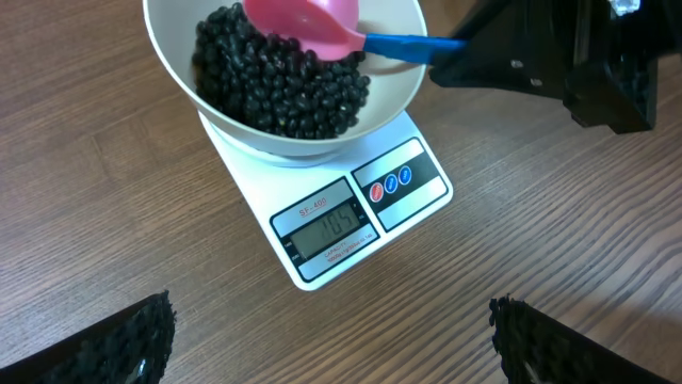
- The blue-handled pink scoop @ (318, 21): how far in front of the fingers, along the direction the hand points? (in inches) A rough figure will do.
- About 6 in along the axis.
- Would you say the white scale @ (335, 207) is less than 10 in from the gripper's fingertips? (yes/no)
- yes
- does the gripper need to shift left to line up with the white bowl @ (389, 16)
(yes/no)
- no
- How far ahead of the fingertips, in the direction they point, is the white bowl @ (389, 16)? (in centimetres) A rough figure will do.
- It's 21 cm.
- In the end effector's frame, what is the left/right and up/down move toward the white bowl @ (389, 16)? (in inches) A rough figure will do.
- Move the gripper 1 in right and 3 in up.
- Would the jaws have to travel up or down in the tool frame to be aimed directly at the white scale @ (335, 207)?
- The gripper should go down.
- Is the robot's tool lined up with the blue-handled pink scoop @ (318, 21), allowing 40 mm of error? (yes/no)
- no
